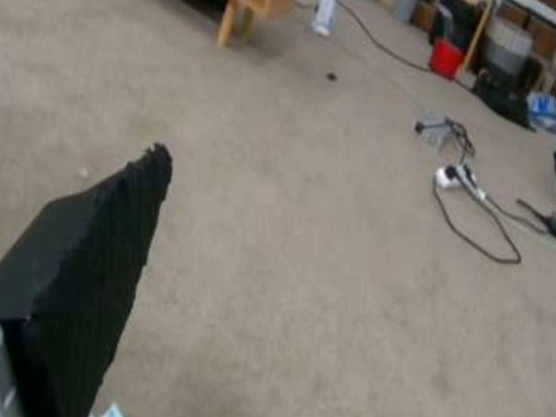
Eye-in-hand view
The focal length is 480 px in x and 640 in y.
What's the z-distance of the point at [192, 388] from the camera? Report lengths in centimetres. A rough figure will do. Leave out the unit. 70
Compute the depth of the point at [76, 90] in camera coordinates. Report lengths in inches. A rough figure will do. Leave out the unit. 44
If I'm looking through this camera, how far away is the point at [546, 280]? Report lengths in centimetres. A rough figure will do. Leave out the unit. 138
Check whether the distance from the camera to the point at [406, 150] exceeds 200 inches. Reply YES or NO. NO
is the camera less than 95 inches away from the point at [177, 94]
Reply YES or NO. YES
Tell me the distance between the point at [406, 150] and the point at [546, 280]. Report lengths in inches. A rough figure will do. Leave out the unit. 22
